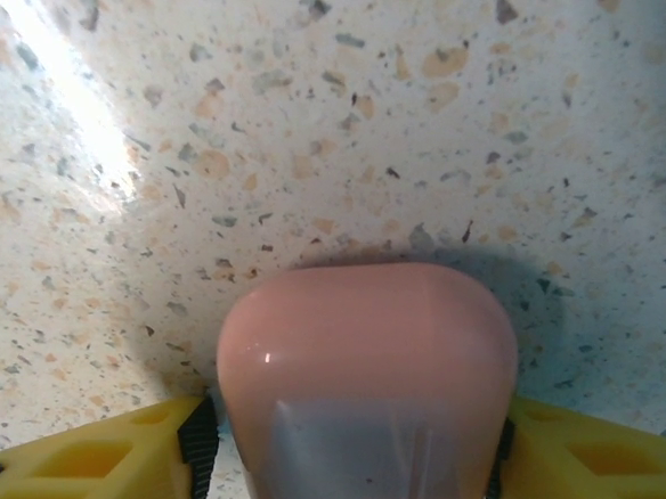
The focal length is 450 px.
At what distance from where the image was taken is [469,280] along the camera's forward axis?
0.066 metres

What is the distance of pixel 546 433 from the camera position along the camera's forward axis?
0.227ft

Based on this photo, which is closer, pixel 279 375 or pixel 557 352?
pixel 279 375

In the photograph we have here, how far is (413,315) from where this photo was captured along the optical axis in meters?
0.061

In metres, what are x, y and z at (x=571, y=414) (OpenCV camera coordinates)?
(0.041, 0.028, 0.076)

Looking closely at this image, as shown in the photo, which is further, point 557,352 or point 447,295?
point 557,352

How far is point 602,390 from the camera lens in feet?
0.291

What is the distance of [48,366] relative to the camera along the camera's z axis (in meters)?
0.086

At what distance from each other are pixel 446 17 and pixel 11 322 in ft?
0.285

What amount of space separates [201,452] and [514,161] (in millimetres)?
75

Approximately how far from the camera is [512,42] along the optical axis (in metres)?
0.054

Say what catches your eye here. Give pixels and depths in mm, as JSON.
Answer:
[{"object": "salmon-pink charging case", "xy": [364, 358], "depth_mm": 61}]

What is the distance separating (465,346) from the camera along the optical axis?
0.061 metres

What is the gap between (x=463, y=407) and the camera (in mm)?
64

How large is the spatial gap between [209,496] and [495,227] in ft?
0.316

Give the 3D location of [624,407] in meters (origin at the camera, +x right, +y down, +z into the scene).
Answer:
(0.061, 0.033, 0.091)

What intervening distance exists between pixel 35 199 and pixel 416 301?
5.8 centimetres
